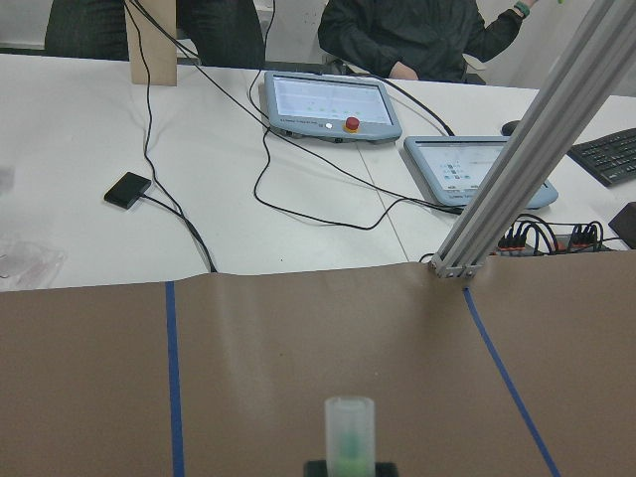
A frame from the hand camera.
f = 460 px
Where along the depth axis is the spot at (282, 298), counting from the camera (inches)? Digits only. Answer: 23.1
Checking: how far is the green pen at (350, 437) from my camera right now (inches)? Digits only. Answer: 5.8
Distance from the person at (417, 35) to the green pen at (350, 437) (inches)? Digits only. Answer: 63.6
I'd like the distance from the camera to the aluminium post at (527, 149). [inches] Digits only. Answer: 19.5
